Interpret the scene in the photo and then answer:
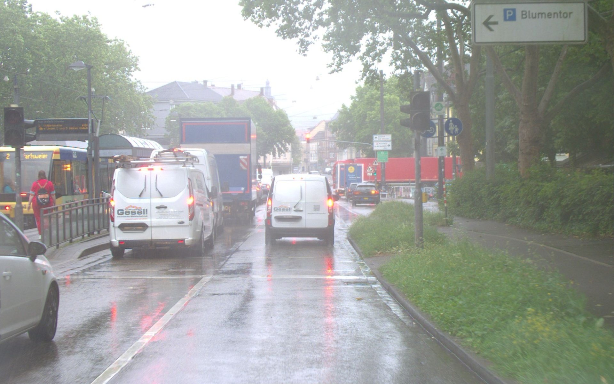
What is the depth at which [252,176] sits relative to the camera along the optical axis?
39.3 meters

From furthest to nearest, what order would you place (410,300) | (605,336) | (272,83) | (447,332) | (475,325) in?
(272,83)
(410,300)
(447,332)
(475,325)
(605,336)

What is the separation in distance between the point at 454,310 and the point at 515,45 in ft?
21.8

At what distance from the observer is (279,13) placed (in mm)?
38385

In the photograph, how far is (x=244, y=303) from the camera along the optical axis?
39.2m

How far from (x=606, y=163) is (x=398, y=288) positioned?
3.99m

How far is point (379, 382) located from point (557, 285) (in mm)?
2679

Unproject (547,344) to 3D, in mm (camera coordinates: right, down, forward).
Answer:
(1932, 1237, 8717)

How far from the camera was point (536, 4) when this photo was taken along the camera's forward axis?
17.4 metres

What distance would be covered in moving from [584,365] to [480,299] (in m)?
4.06

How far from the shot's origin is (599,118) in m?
17.4

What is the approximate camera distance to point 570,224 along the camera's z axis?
27.5 m

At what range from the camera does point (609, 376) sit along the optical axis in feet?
24.5

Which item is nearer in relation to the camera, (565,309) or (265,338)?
(565,309)

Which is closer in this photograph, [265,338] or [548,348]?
[548,348]

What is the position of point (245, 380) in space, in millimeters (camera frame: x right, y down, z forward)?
(-2129, 6790, 38954)

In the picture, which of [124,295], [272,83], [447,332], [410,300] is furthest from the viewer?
[272,83]

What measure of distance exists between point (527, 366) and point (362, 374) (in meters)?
1.62

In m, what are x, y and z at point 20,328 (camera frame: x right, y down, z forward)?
(-2.43, 1.19, 9.37)

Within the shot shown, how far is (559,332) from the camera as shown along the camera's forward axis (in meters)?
9.37

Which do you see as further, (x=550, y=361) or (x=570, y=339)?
(x=570, y=339)

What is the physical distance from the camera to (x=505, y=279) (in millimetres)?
12963

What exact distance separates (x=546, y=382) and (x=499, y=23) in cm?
1037
